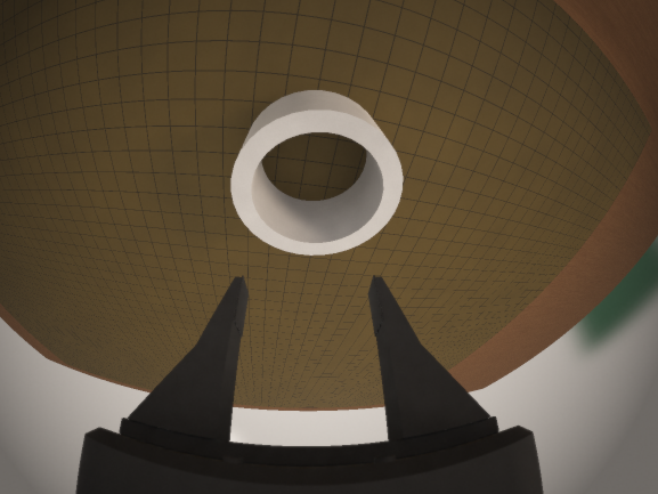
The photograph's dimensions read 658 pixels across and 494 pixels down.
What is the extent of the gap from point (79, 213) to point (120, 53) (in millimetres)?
171

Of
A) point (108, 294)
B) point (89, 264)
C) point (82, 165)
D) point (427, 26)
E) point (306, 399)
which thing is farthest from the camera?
point (306, 399)

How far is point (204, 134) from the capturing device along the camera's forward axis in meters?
0.161

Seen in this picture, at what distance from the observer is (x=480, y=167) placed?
0.650 feet

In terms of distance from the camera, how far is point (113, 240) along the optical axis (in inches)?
8.54

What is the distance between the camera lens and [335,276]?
0.281 m

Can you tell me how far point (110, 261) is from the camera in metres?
0.238

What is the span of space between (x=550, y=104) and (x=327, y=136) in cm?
19.7

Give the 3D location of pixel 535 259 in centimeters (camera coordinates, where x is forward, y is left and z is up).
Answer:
(30.1, -28.9, -1.8)

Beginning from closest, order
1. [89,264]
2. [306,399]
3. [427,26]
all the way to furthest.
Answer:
[427,26]
[89,264]
[306,399]

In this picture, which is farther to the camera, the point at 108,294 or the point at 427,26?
the point at 108,294

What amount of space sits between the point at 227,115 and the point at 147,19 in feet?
0.296

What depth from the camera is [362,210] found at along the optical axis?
0.590ft

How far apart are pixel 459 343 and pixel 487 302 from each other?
14.9 cm

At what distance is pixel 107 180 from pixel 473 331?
1.873ft

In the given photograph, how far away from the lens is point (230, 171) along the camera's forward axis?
0.185 m

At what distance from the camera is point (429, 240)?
255mm

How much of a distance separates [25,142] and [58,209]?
0.274ft

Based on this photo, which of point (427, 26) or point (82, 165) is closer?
point (427, 26)

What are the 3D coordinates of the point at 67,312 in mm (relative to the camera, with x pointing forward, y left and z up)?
(317, 473, -123)

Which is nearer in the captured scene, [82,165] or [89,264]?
[82,165]

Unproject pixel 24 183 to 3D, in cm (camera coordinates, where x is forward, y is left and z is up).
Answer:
(14.5, 31.8, 6.7)

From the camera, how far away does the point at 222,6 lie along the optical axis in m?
0.103
